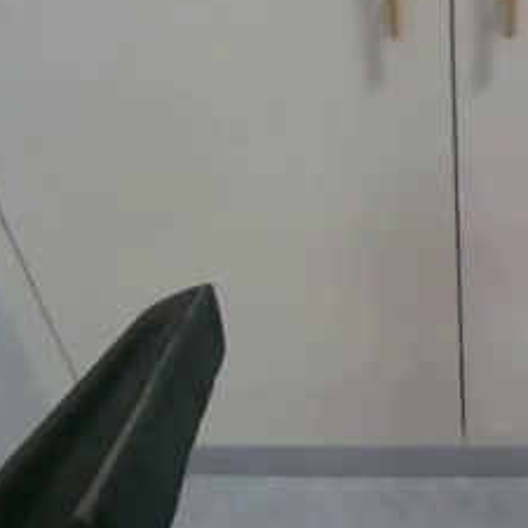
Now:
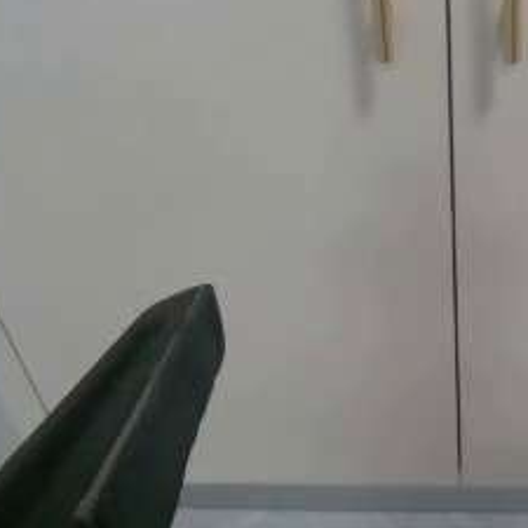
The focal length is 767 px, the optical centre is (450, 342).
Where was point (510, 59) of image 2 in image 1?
[508, 33]
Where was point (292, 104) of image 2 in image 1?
[307, 79]
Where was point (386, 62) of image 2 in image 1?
[394, 36]
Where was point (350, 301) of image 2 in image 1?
[361, 266]
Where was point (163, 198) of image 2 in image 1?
[187, 168]
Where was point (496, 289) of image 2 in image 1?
[496, 254]
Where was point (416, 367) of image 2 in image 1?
[422, 330]
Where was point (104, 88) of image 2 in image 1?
[135, 64]
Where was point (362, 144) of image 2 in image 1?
[372, 116]
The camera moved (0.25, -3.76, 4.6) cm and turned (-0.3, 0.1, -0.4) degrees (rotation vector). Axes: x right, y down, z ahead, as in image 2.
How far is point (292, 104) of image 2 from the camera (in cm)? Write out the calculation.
In image 1: (307, 79)
Lens distortion: small
Corrected for the turn = (307, 79) rotated by (0.3, -0.1, 0.4) degrees = (307, 73)
Shift in y = 73 − 104 = -31 px
Pixels from centre = 73 − 342 = -269 px
Depth = (focal length × move down − pixels from centre × move ahead) / shift = (767 × (-3.76) − (-269) × 4.6) / (-31) = (-2883.92 − (-1237.4)) / (-31) = -1646.52 / (-31) = 53.1 cm
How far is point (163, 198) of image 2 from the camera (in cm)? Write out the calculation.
In image 1: (187, 168)
Lens distortion: small
Corrected for the turn = (187, 168) rotated by (0.3, -0.1, 0.4) degrees = (186, 162)
Shift in y = 162 − 198 = -36 px
Pixels from centre = 162 − 342 = -180 px
Depth = (focal length × move down − pixels from centre × move ahead) / shift = (767 × (-3.76) − (-180) × 4.6) / (-36) = (-2883.92 − (-828)) / (-36) = -2055.92 / (-36) = 57.1 cm
